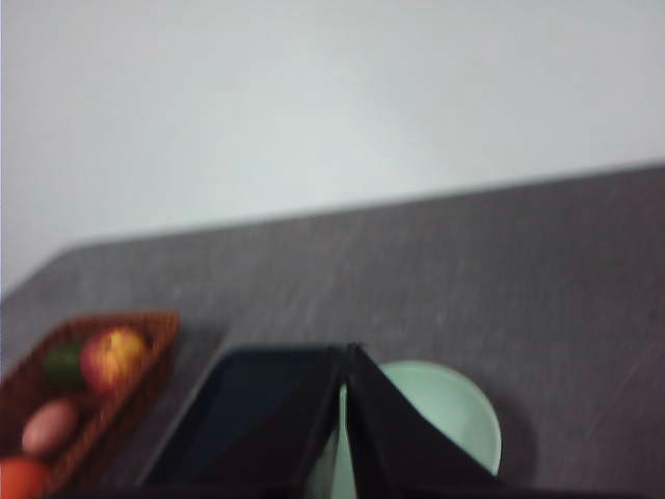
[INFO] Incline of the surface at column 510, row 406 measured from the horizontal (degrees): 0
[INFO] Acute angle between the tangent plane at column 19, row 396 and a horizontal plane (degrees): 85
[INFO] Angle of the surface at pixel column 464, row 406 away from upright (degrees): 45
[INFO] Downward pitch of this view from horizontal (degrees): 30
